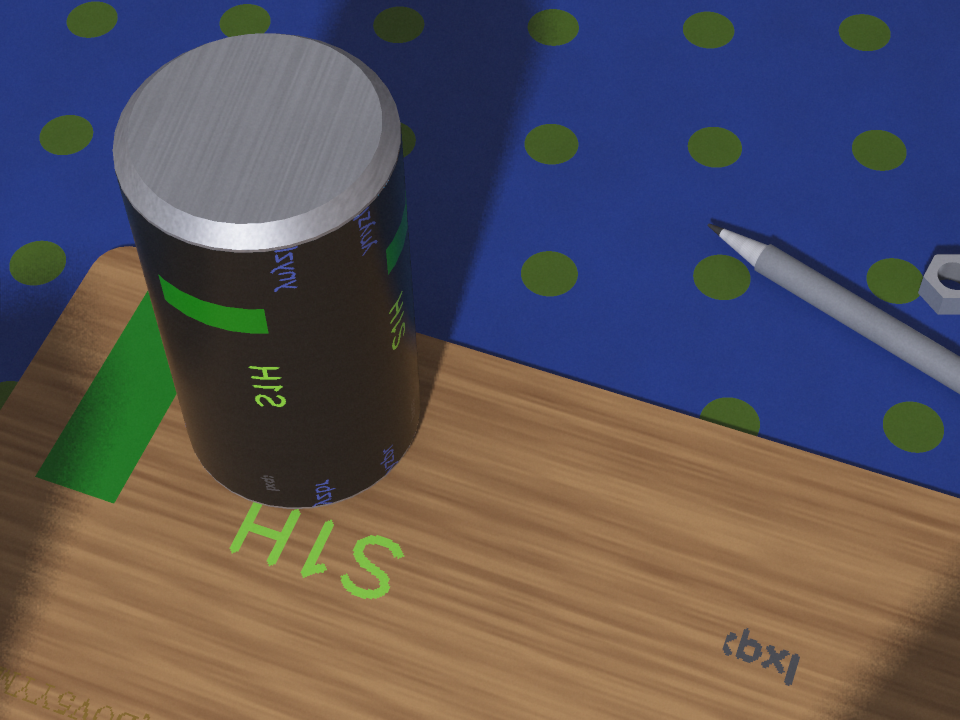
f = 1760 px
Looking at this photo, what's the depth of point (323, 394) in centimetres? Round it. 44
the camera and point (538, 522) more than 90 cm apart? no
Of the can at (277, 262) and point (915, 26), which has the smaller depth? can at (277, 262)
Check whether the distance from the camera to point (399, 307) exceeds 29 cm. yes
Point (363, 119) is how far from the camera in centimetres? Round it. 40
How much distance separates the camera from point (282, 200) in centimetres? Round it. 39
